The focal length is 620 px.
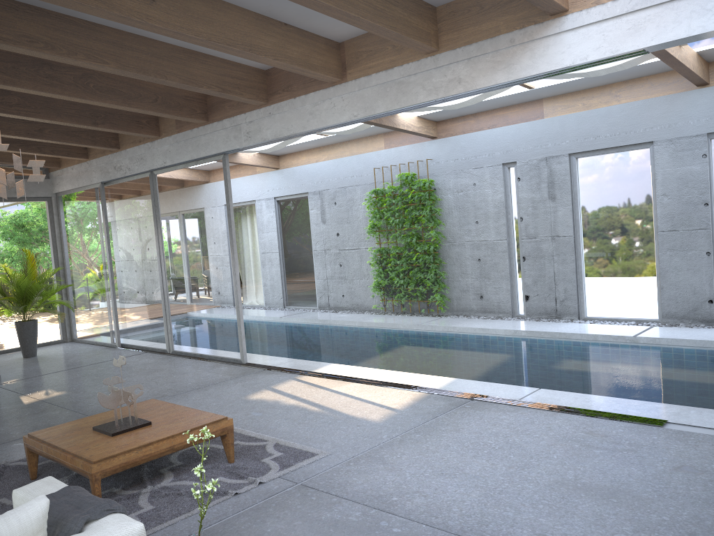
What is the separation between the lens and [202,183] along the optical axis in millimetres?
8334

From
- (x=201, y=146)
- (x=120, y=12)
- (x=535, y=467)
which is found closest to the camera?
(x=535, y=467)

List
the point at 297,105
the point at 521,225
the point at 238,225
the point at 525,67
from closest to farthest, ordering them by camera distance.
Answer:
the point at 525,67 → the point at 297,105 → the point at 521,225 → the point at 238,225

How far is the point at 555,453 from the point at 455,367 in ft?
9.90

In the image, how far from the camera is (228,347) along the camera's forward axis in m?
8.31

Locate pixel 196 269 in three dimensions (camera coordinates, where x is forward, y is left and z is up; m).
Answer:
(8.63, 2.23, -0.02)

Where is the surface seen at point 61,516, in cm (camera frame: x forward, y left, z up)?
(261, 125, -105)

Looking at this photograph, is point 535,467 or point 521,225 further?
point 521,225

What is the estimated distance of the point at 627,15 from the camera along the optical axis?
14.4 feet

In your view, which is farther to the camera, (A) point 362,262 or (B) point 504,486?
(A) point 362,262

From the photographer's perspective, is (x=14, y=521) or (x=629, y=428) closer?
(x=14, y=521)

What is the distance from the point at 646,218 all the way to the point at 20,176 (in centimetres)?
1024

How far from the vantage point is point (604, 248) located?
8984mm

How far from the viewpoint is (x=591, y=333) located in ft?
26.9

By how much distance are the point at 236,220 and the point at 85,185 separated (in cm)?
468

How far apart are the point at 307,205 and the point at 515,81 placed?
8366mm

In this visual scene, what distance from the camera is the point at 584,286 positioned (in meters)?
9.23

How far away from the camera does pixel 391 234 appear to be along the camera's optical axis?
11.4 m

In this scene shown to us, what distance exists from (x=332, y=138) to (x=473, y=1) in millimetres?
6896

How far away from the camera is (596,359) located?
7.04 metres

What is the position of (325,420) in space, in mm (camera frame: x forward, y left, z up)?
(5379, 276, -1325)

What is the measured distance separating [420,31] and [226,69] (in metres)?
2.38

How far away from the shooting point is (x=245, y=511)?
370cm
